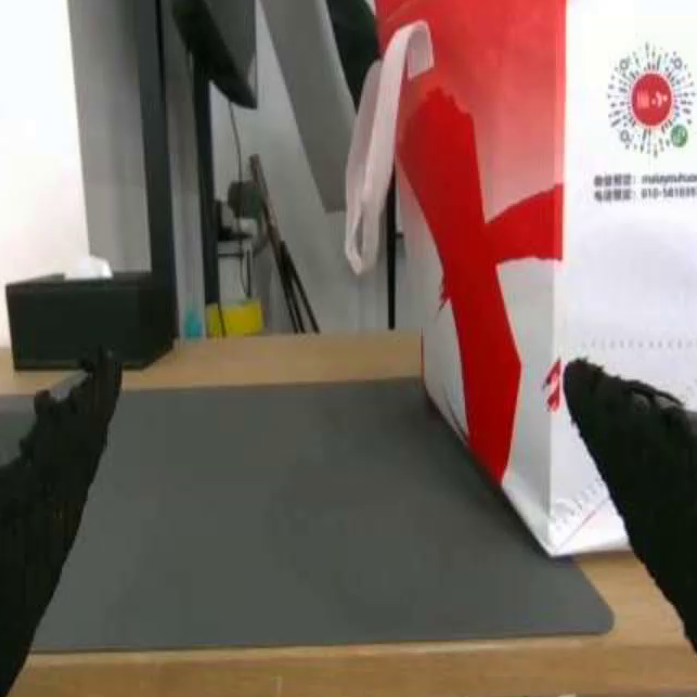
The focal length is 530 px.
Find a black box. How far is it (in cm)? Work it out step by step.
Pixel: (63, 320)
Opposite edges: (10, 322), (175, 320)
Apparent size = sqrt((175 - 10)^2 + (322 - 320)^2) = 165 px
True size ≈ 22.4 cm
Depth = focal length * true size / apparent size = 530 * 22.4 / 165 = 72.0 cm
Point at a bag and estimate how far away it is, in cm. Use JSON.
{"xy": [557, 117], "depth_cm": 28.1}
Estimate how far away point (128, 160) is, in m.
1.022
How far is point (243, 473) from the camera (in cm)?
42.6
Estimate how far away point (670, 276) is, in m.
0.280
